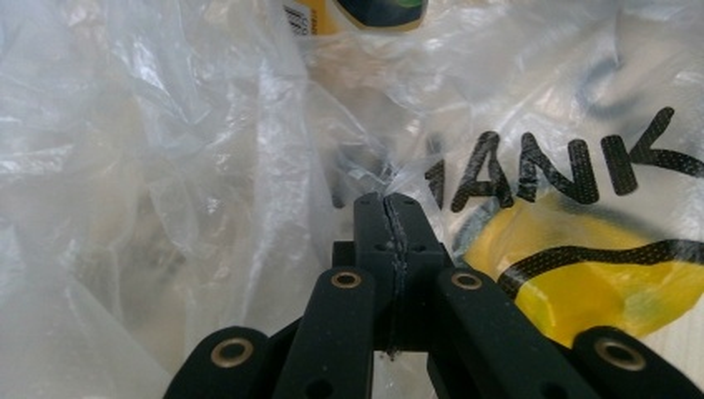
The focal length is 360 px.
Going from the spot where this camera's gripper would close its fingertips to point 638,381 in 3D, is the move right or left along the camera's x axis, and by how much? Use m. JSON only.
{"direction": "right", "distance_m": 0.030}

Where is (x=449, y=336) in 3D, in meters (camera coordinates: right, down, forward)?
(0.018, 0.025, 0.065)

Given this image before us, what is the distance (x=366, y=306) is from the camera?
0.210 feet

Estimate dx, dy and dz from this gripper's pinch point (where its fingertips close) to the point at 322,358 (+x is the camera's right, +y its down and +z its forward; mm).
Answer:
(-14, 16, -60)

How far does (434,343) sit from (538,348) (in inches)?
1.01

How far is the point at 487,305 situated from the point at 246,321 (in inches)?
2.53

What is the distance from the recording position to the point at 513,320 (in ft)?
0.19

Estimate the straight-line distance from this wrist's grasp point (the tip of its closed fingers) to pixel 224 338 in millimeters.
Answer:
64

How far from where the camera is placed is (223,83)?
4.84 inches

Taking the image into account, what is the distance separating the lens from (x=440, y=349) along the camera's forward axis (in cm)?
7.2

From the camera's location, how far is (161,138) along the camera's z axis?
0.384ft

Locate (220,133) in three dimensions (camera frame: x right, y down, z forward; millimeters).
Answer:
(-43, -22, 118)

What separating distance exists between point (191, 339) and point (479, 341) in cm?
7.8

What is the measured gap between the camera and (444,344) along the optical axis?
7.0 centimetres

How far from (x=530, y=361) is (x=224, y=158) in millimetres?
99

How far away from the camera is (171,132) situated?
118mm

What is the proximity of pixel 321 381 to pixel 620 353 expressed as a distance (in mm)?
44

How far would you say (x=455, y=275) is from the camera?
7.3 centimetres

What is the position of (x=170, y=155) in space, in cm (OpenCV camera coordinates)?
(-5.8, -1.4, 11.5)

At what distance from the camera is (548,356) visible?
0.05 m
